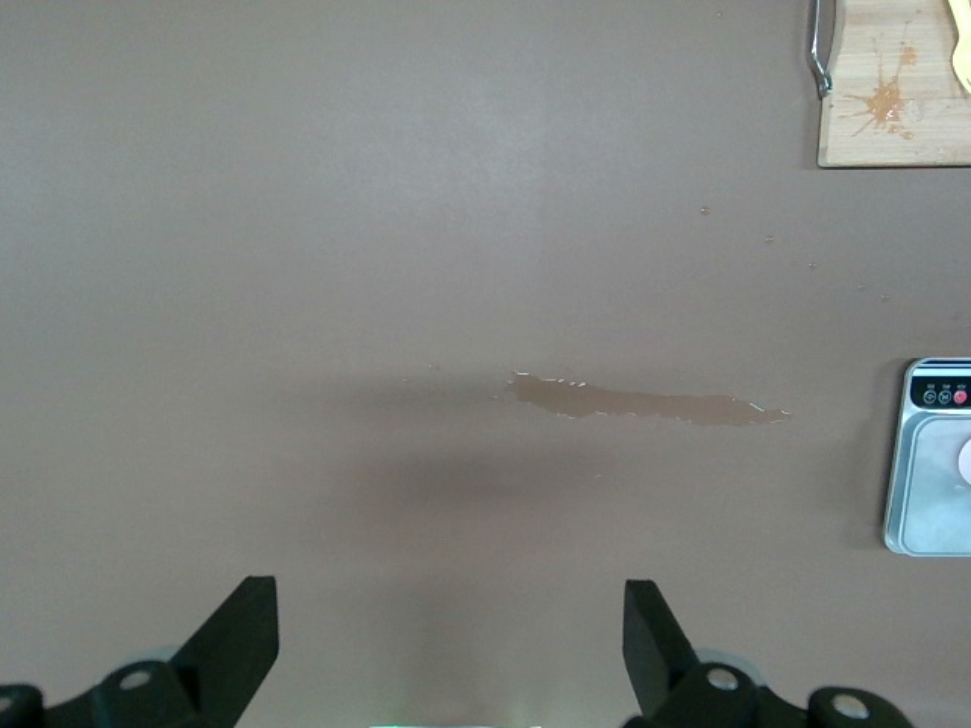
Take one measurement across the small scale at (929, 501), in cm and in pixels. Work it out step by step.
Real span ≈ 19.6 cm
Edges: (927, 360), (927, 555)
Span in pixels = 555 - 360 = 195 px
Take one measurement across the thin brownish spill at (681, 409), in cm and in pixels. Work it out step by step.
Real span ≈ 27.5 cm
Edges: (510, 390), (782, 421)
Span in pixels = √((782 - 510)² + (421 - 390)²) = 274 px
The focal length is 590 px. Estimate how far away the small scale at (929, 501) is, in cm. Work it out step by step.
Depth = focal length · real span / span in pixels = 590 · 19.6 / 195 = 59.3 cm
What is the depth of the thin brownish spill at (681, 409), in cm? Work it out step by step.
Depth = focal length · real span / span in pixels = 590 · 27.5 / 274 = 59.2 cm
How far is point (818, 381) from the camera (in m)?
0.577
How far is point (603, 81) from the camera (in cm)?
52.3
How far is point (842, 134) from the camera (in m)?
0.527
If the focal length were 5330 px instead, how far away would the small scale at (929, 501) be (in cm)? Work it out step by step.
Depth = focal length · real span / span in pixels = 5330 · 19.6 / 195 = 535.7 cm
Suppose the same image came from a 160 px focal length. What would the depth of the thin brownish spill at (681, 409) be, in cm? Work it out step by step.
Depth = focal length · real span / span in pixels = 160 · 27.5 / 274 = 16.1 cm
